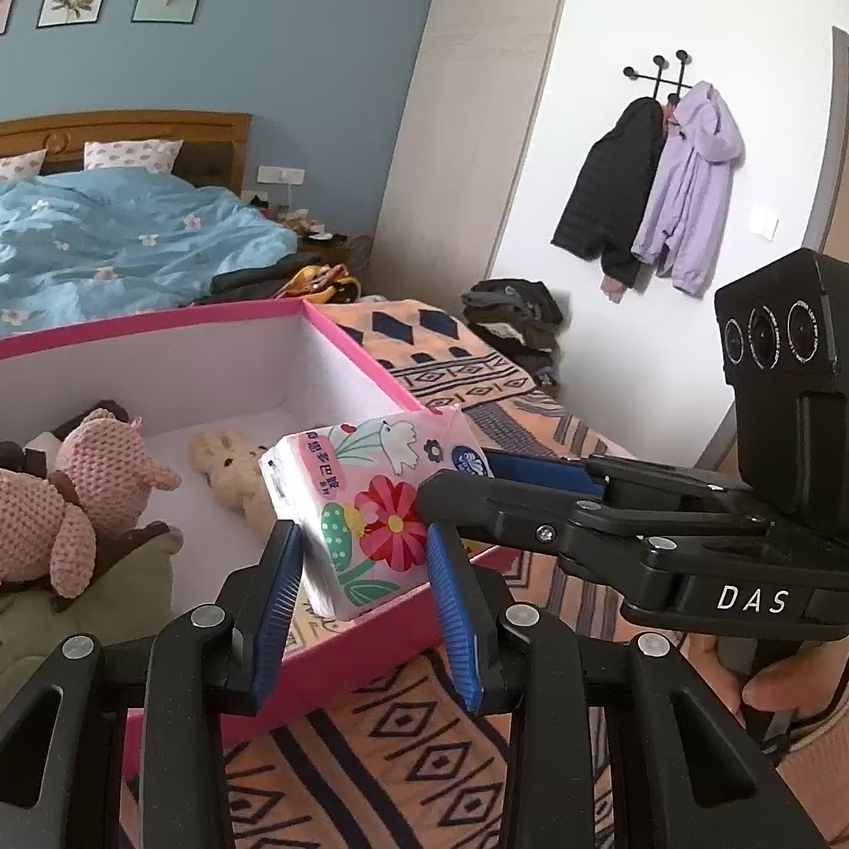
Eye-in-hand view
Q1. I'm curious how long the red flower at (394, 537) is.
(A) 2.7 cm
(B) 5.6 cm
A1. (A)

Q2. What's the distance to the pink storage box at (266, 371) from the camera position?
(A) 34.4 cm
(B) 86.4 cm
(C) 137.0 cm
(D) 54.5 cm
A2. (A)

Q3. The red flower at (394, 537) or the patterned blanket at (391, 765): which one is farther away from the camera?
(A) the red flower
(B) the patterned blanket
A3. (B)

